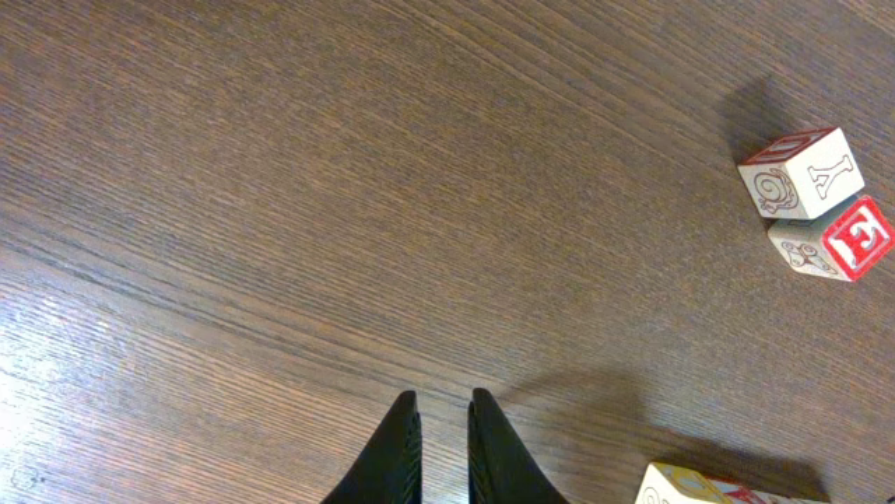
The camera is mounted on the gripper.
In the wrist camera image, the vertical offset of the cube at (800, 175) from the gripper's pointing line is 1.5 cm up.
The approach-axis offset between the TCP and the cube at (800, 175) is 12.4 cm.
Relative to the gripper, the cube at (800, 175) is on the right.
